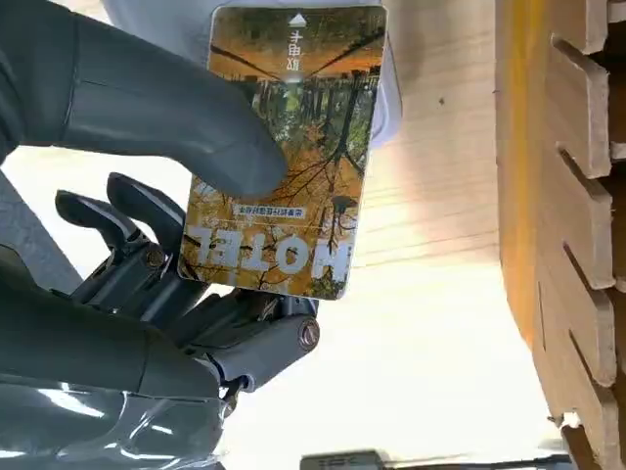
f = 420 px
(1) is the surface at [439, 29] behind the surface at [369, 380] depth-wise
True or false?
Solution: False
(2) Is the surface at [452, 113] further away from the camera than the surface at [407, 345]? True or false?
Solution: False
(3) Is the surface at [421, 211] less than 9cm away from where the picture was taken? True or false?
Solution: False
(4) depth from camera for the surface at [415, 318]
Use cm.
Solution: Around 25.8cm
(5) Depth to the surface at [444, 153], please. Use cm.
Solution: Around 19.6cm
